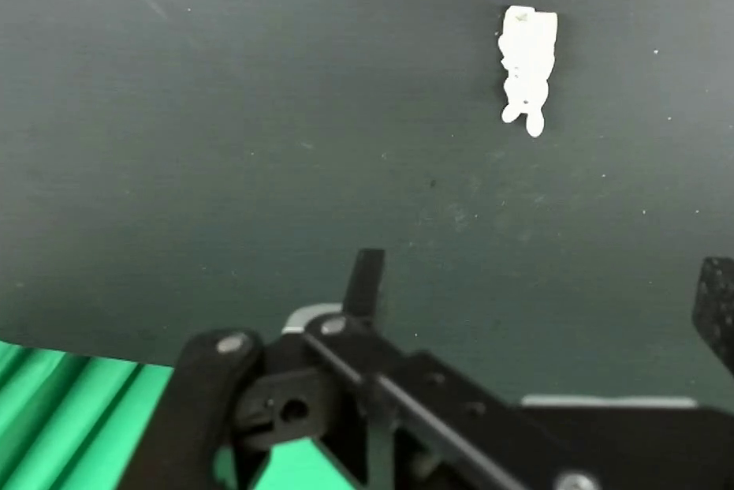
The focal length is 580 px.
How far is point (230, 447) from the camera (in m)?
0.09
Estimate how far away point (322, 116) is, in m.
0.50
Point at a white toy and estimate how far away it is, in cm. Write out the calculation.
Position in the image: (529, 27)
Opposite edges: (520, 115), (530, 7)
Apparent span = √((530 - 520)² + (115 - 7)²) = 108 px
Physical span ≈ 7.9 cm
Depth = focal length × physical span / apparent span = 580 × 7.9 / 108 = 42.4 cm
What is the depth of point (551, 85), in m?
0.46
